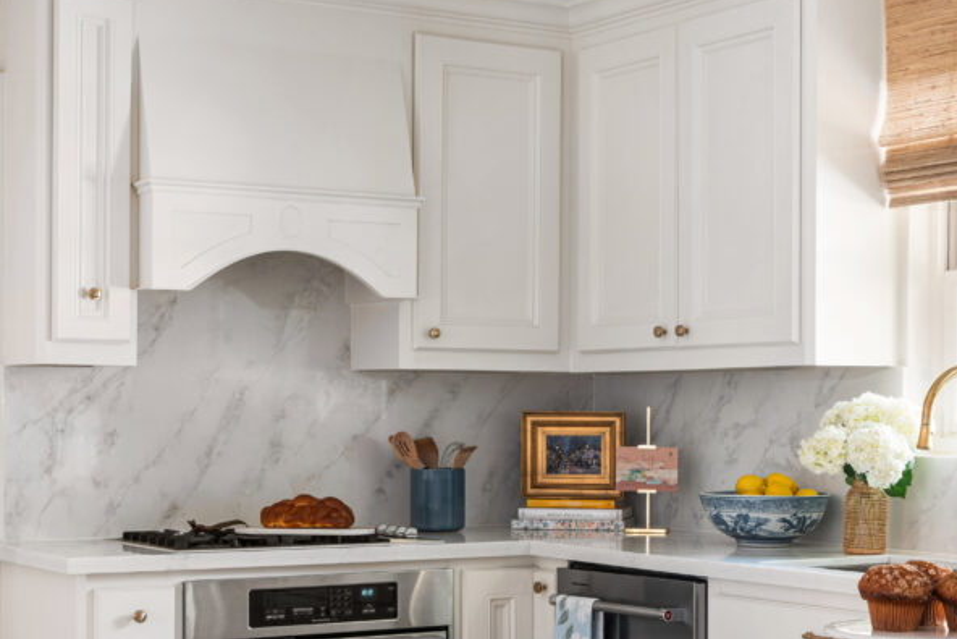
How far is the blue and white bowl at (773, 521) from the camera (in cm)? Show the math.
Edges: (701, 505), (828, 508)
Actual span ~ 31.9 cm
Span in pixels = sqrt((828 - 701)**2 + (508 - 505)**2) = 127 px
Focal length ~ 1690 px
Depth = focal length * actual span / span in pixels = 1690 * 31.9 / 127 = 424.5 cm
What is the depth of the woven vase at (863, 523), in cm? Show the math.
Edges: (865, 483), (863, 556)
Actual span ~ 17.6 cm
Span in pixels = sqrt((865 - 863)**2 + (556 - 483)**2) = 73 px
Depth = focal length * actual span / span in pixels = 1690 * 17.6 / 73 = 407.5 cm
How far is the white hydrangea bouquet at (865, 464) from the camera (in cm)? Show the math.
Edges: (866, 392), (865, 554)
Actual span ~ 38.7 cm
Span in pixels = sqrt((866 - 865)**2 + (554 - 392)**2) = 162 px
Depth = focal length * actual span / span in pixels = 1690 * 38.7 / 162 = 403.7 cm
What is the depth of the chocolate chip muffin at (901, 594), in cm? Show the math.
Edges: (858, 589), (934, 589)
Actual span ~ 8.7 cm
Span in pixels = 934 - 858 = 76 px
Depth = focal length * actual span / span in pixels = 1690 * 8.7 / 76 = 193.5 cm
